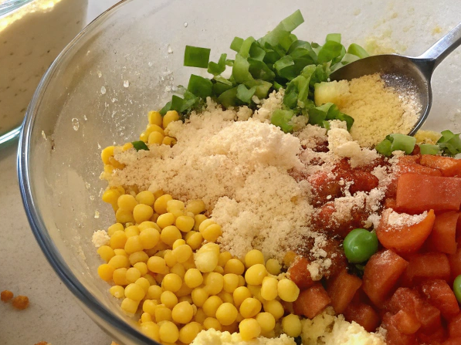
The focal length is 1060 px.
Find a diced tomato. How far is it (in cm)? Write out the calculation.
Position in the image: (427, 194)
Edges: (395, 194), (460, 194)
Apparent size = 460 - 395 = 65 px
True size ~ 2.6 cm
Depth = focal length * true size / apparent size = 1060 * 2.6 / 65 = 42.4 cm
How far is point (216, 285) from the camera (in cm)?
43.3
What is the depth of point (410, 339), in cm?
40.0
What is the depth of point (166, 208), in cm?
45.8
